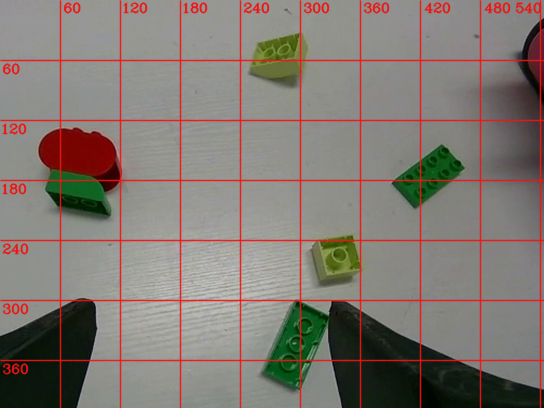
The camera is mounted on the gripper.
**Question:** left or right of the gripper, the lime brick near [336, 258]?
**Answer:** Right

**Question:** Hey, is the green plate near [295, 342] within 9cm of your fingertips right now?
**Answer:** Nope

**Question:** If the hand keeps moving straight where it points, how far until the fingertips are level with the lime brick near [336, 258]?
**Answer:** 14.8cm

